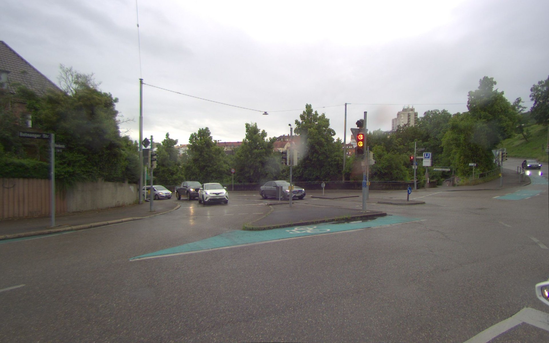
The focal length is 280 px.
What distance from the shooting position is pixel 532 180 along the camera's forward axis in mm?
27493

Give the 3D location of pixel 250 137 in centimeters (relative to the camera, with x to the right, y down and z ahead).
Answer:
(-369, -504, 4028)

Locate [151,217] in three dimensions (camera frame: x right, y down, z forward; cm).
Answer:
(-519, 177, 1167)

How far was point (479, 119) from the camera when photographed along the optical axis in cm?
3222

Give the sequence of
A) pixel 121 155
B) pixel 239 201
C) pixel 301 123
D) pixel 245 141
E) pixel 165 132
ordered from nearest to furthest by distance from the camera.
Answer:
pixel 121 155, pixel 239 201, pixel 301 123, pixel 245 141, pixel 165 132

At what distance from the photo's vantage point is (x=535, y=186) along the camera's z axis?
22.0m

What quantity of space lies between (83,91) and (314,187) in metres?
23.8

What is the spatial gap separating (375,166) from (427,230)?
74.9ft

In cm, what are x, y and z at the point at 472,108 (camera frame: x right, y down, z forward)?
(2425, -775, 3484)

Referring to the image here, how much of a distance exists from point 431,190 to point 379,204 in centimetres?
1104

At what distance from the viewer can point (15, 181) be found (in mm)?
11349

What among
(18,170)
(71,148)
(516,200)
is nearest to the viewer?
(18,170)

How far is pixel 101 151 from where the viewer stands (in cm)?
1470

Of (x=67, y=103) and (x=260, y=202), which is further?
(x=260, y=202)

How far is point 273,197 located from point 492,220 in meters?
14.8

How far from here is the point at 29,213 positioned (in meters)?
11.9

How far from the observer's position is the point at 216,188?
2026 cm

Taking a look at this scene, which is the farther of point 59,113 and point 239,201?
point 239,201

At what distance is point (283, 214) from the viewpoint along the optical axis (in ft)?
35.3

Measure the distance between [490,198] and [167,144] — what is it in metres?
46.1

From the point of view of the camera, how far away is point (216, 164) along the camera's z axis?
44181 millimetres

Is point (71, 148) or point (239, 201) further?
point (239, 201)

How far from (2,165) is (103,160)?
15.7 feet
